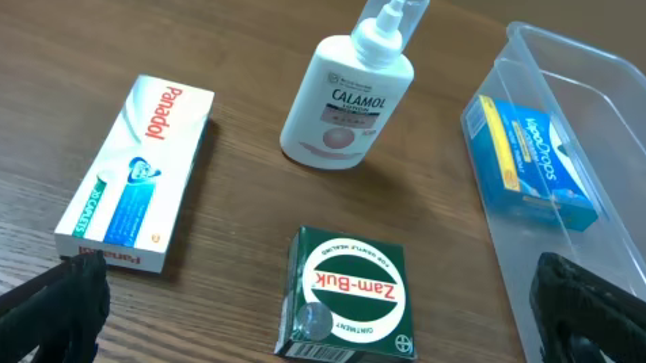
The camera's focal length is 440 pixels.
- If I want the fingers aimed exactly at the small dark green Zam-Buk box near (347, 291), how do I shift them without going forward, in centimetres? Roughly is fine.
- right by 1 cm / down by 11 cm
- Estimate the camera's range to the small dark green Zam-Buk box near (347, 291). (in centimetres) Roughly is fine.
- 22 cm
